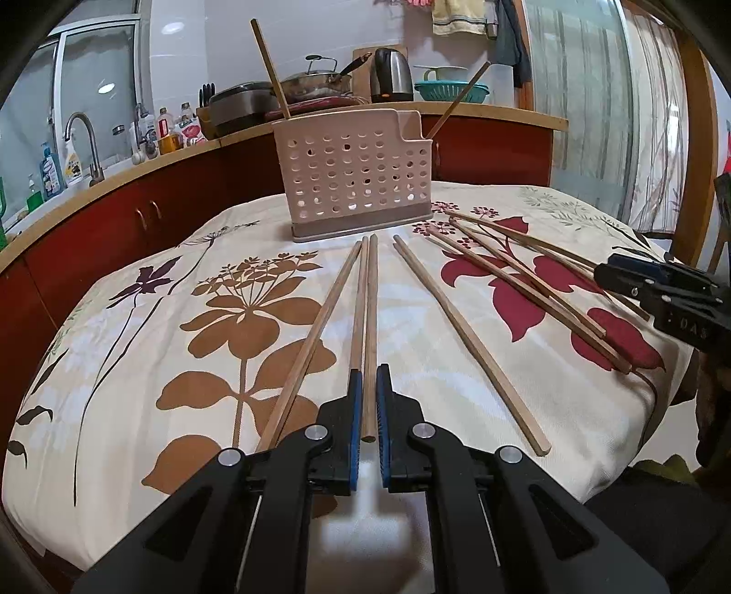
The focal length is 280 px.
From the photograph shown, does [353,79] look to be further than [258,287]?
Yes

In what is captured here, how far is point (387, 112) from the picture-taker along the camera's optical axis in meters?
0.251

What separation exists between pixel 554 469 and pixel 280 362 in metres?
0.170

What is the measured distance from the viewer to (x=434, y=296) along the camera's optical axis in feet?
0.699

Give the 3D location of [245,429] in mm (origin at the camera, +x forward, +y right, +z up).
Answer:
(133, -67, -67)

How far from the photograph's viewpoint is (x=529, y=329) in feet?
0.574

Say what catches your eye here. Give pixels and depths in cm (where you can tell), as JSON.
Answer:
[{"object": "pink perforated utensil holder", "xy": [357, 173], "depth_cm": 28.8}, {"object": "kitchen counter", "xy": [114, 182]}]

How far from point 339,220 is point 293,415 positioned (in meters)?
0.239

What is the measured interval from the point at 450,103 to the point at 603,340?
694mm

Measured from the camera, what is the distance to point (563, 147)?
3.512 ft

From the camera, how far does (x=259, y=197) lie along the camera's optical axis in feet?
2.983

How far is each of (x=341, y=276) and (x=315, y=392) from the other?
0.399ft

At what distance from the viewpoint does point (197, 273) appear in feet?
0.954

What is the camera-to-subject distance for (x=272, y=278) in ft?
0.853

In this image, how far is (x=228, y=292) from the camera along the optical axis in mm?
249

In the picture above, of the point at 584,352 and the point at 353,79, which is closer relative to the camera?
the point at 584,352

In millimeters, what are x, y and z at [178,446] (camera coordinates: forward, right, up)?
(120, -110, -81)

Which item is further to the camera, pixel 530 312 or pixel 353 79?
pixel 353 79
